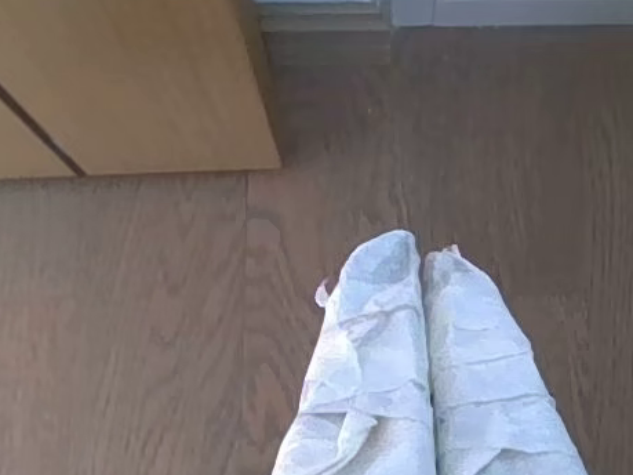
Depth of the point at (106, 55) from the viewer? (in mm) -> 523 millimetres.
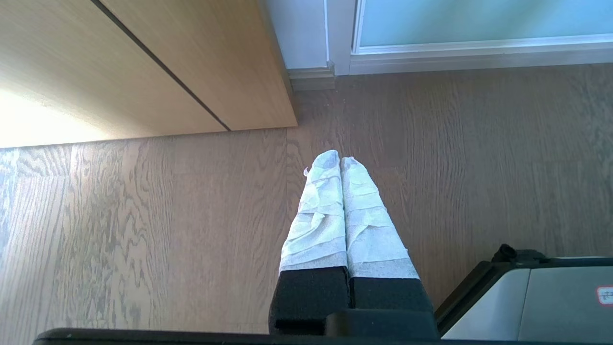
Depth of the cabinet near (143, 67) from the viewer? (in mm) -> 439 millimetres.
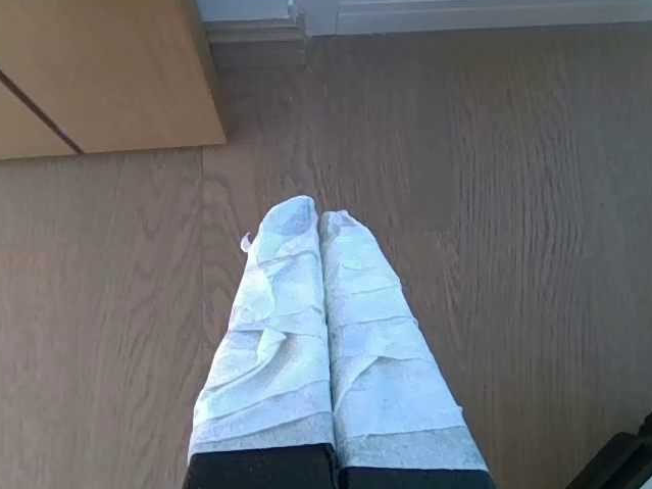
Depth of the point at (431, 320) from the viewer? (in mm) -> 700 millimetres.
